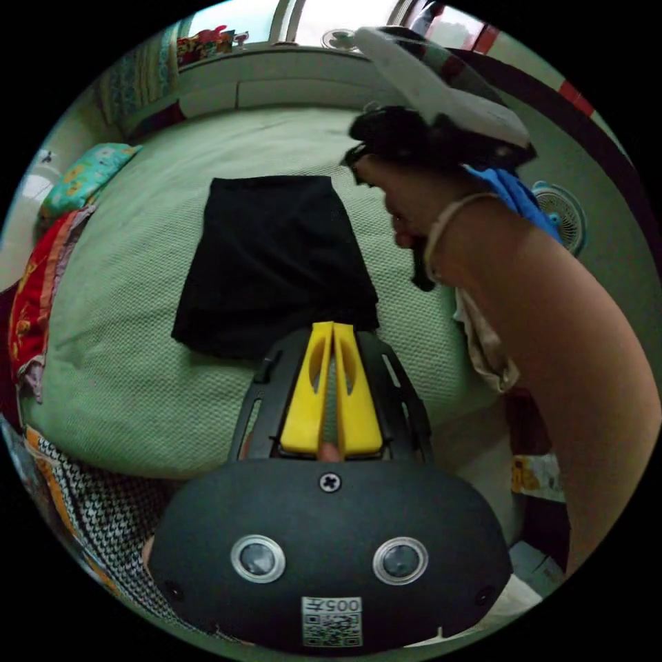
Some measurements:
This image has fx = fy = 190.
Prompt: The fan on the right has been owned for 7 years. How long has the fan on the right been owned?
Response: It has been owned for 7 years.

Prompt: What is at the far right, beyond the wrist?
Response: It is a small electric fan.

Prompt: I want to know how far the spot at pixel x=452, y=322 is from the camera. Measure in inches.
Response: 12.3 inches

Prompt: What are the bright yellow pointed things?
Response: Gripper fingers

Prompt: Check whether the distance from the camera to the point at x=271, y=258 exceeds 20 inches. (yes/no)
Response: no

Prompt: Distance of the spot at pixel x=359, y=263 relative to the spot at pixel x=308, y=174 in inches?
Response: 9.9 inches

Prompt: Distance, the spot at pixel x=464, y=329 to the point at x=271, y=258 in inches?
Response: 14.0 inches

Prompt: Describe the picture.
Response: A fisheye view shows a gripper with yellow fingers over a pale green bed with a folded black cloth on it, while a person's arm holds another device on the right.

